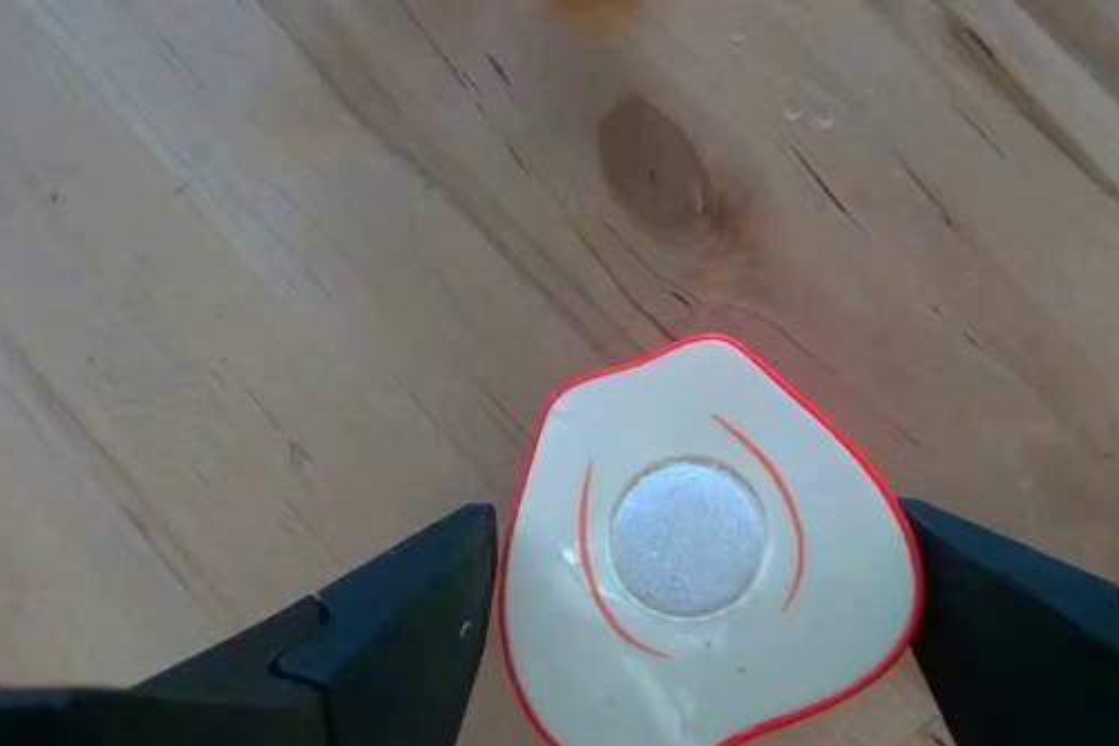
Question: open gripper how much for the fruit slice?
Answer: Roughly 2.1 inches

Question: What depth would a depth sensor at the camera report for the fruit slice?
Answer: Roughly 3.7 inches

